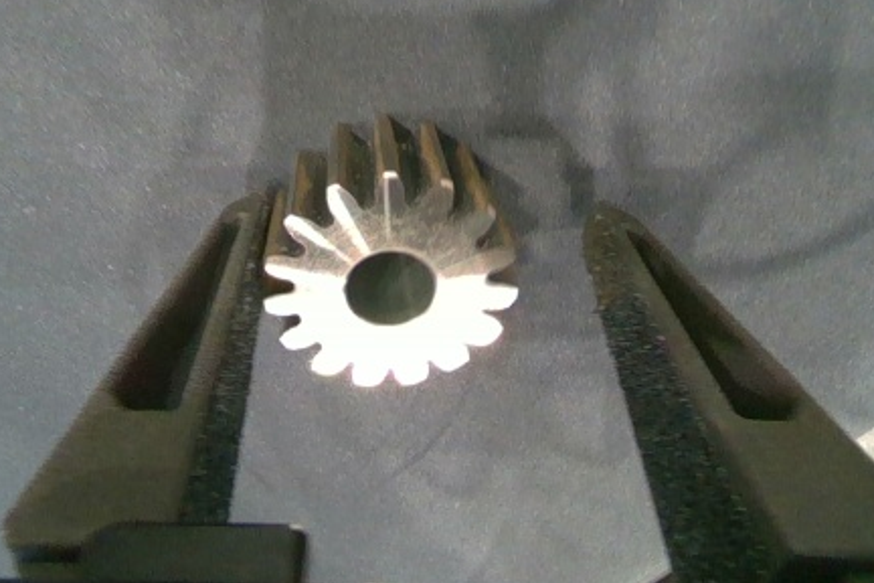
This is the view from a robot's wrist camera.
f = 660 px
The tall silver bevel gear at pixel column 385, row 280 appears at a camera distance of 0.114m.
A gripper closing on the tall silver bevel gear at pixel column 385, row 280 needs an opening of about 0.043m.
